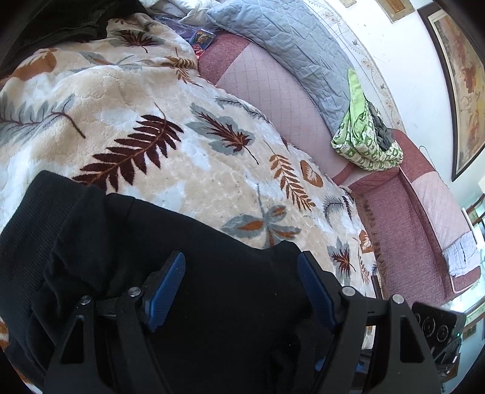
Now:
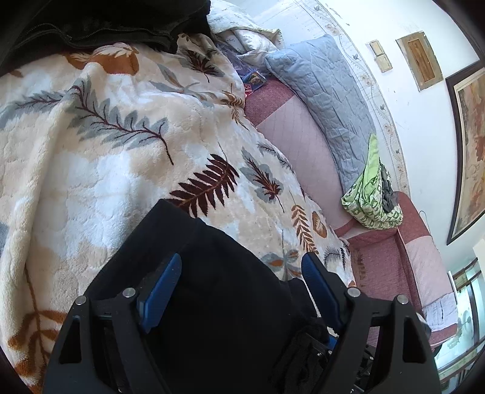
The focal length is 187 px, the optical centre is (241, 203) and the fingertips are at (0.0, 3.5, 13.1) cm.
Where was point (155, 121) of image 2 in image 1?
[62, 101]
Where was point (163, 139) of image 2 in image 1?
[67, 115]
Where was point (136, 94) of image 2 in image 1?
[51, 86]
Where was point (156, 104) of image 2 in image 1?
[65, 86]
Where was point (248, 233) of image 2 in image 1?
[202, 195]
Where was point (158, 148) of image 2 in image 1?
[61, 125]
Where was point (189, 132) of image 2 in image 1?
[104, 98]
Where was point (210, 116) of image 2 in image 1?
[136, 77]
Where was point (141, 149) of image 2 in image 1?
[42, 134]
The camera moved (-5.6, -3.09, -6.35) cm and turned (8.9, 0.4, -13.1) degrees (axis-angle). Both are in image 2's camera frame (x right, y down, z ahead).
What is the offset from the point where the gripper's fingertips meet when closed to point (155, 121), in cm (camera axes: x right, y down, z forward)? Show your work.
Same point in image 1: (62, 101)
Lens distortion: too large to triangulate
Depth ≈ 17.3 cm
Right of the camera ≈ -9.3 cm
Down from the camera ≈ -8.9 cm
Offset = (right, down, depth) - fingertips = (-9.3, -8.9, 17.3) - (0.0, 3.5, 13.1) = (-9.3, -12.4, 4.2) cm
Between the fingers? no
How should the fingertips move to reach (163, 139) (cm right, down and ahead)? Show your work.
Same point in image 1: (67, 115)
Lens distortion: too large to triangulate
Depth ≈ 17.4 cm
Right of the camera ≈ -8.0 cm
Down from the camera ≈ -6.6 cm
Offset = (right, down, depth) - fingertips = (-8.0, -6.6, 17.4) - (0.0, 3.5, 13.1) = (-8.0, -10.1, 4.3) cm
Between the fingers? no
